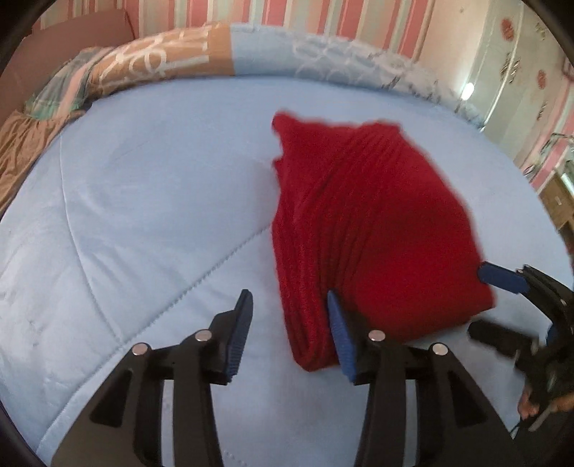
The estimated depth of pixel 316,217 from the camera is 14.8 centimeters.
The estimated distance from pixel 368,240 to pixel 412,203 is 5.0 centimeters.
The direct distance between pixel 316,217 and pixel 407,160 works out to 10.8 centimeters.
Pixel 356,274 sits 13.7 centimeters from the camera.
